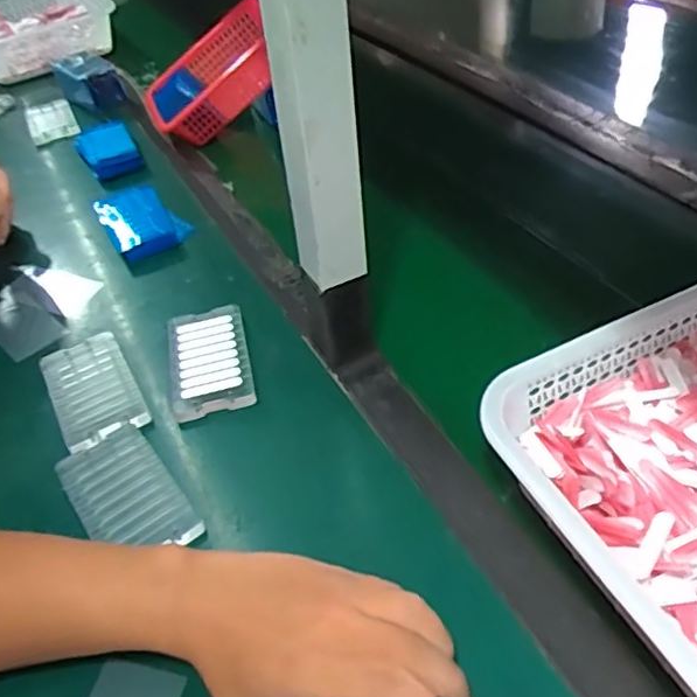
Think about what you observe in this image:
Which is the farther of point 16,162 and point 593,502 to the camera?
point 16,162

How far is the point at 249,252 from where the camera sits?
0.73 meters

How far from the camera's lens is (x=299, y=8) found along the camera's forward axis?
14.80 inches

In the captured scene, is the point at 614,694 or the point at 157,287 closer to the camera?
the point at 614,694

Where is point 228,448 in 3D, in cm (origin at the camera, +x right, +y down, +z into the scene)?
(-9.6, 7.9, 54.3)

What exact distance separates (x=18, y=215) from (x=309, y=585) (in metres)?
0.64

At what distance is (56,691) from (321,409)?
0.26m

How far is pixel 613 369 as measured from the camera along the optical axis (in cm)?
49.8

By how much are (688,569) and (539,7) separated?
150.8 cm

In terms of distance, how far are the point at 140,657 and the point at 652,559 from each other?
31.1 centimetres

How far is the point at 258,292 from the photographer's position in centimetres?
68.0

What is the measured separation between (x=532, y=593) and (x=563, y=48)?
1648 millimetres

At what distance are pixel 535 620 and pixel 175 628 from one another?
21.5 centimetres

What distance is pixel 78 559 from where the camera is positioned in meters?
0.39

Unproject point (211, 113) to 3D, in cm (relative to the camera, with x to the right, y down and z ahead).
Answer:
(-18.2, -31.3, 88.8)

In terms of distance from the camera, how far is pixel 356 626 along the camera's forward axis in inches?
13.61

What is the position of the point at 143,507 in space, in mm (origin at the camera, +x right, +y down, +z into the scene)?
(-148, 114, 493)

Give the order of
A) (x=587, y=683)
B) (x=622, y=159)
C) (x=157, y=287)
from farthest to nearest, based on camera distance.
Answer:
(x=622, y=159) > (x=157, y=287) > (x=587, y=683)

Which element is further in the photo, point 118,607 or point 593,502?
point 593,502

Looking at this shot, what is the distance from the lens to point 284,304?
0.67 meters

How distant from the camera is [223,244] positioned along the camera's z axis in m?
0.75

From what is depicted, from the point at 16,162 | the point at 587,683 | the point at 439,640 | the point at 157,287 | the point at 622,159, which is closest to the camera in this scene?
the point at 439,640

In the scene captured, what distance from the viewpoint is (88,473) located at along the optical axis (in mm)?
524
